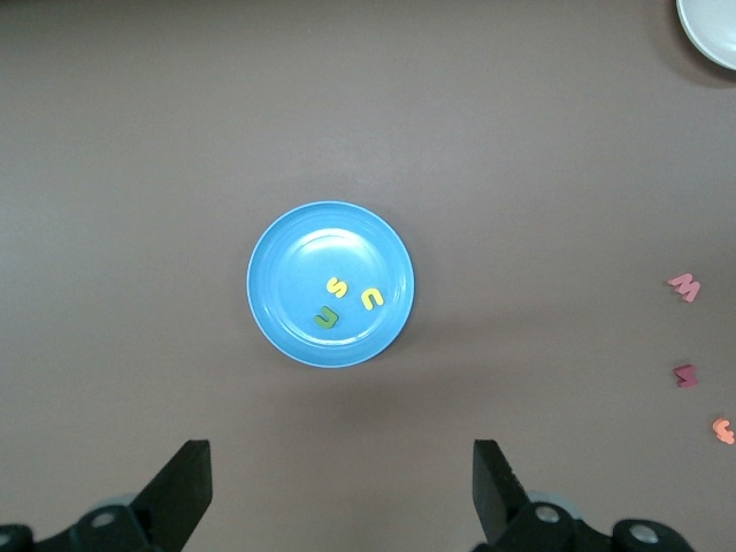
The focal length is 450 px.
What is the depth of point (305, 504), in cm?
57.9
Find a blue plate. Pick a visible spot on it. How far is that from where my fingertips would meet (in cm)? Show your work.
Where the fingertips would meet: at (343, 449), depth ≈ 16.4 cm
Blue plate: at (330, 275), depth ≈ 54.4 cm
Ahead = object depth - fingertip depth = 54.4 - 16.4 = 38.0 cm
Right of the fingertips ≈ -4.0 cm
Down from the fingertips ≈ -6.9 cm
Total distance = √(ahead² + right² + down²) = √(38.0² + (-4.0)² + (-6.9)²) = 38.8 cm
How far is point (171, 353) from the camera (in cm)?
56.7
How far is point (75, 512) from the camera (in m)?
0.59
